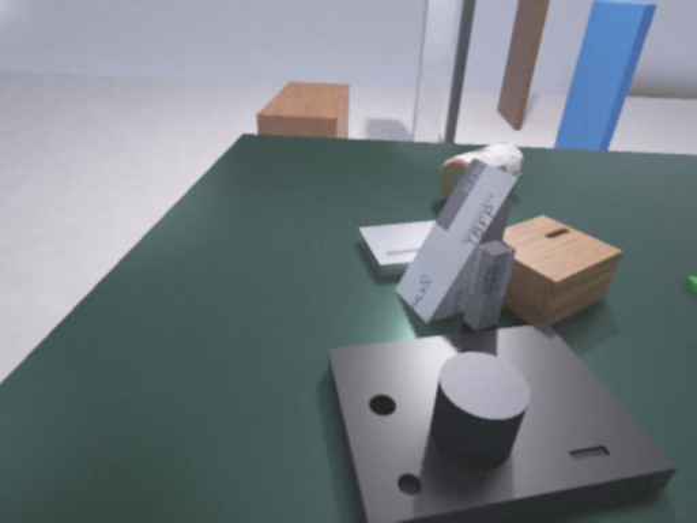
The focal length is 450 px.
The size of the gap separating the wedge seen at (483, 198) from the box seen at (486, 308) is 0.02 m.
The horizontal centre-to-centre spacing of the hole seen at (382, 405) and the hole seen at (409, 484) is 0.06 m.
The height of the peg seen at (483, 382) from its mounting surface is 0.05 m.
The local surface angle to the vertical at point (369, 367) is 90°.
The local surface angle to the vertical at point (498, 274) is 0°.
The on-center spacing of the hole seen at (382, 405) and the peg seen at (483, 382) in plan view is 0.06 m.
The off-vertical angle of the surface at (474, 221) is 29°.
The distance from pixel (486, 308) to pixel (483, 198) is 0.10 m.
